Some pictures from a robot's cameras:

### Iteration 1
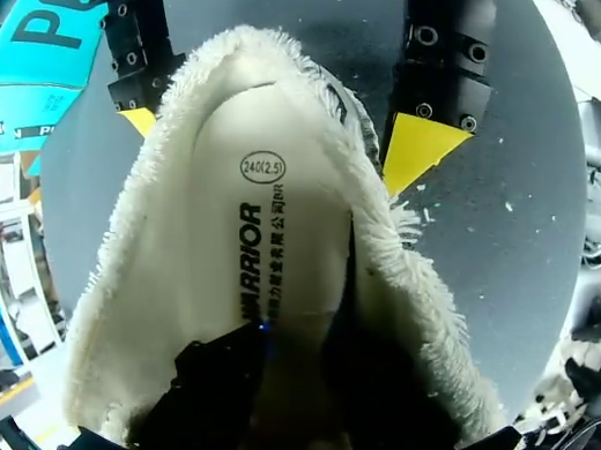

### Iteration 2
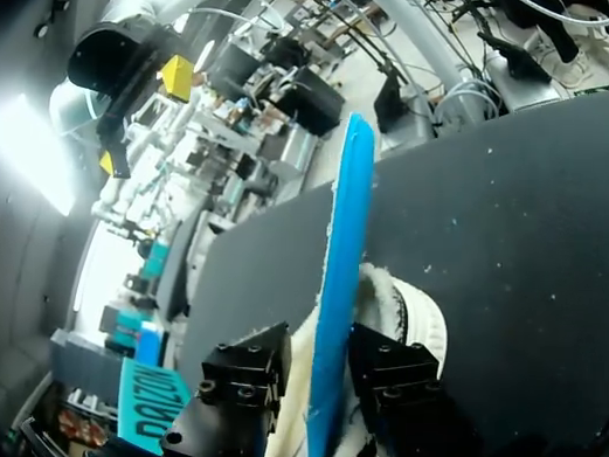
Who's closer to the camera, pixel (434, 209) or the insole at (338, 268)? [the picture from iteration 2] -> The insole at (338, 268)
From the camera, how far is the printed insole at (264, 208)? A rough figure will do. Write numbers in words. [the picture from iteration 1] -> Ten centimetres
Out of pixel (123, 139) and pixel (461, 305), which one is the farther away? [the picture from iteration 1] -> Pixel (123, 139)
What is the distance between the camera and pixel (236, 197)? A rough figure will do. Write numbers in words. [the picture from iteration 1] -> Ten centimetres
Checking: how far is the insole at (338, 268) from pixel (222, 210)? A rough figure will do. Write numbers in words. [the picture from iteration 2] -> Three hundred fifty-three centimetres
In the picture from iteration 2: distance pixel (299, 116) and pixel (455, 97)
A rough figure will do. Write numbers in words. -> One hundred sixty centimetres
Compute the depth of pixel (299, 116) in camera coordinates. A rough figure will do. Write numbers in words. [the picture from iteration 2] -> Two hundred ten centimetres
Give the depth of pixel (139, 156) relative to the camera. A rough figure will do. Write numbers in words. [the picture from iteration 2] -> One hundred seventeen centimetres
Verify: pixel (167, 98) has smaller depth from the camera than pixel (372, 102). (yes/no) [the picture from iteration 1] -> Yes
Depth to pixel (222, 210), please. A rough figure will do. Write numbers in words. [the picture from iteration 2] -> Three hundred forty-one centimetres
